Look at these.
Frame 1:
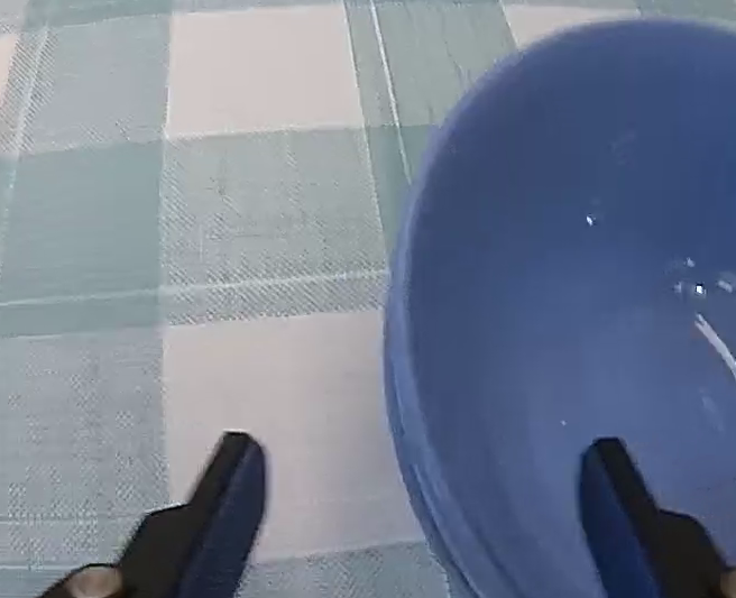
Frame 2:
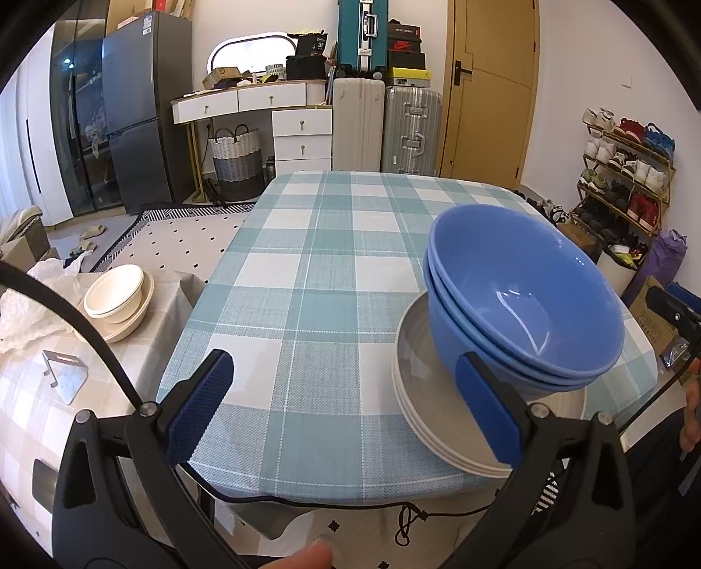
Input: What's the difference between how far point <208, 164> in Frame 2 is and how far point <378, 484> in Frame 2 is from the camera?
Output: 1.982 meters.
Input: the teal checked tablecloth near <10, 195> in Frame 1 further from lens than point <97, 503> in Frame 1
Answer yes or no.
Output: Yes.
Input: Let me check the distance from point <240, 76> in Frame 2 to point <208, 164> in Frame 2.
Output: 0.903 meters.
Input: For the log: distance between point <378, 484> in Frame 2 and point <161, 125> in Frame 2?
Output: 2.347 meters.
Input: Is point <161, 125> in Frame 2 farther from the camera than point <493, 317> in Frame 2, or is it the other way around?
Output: Point <161, 125> in Frame 2.
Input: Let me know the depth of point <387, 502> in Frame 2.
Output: 0.164 meters.
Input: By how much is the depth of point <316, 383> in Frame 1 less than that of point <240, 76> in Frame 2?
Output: 1.336 meters.
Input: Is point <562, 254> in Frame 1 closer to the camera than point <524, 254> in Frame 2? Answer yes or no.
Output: Yes.
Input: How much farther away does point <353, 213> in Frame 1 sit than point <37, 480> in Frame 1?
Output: 0.060 meters.
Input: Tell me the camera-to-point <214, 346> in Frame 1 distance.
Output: 0.253 meters.
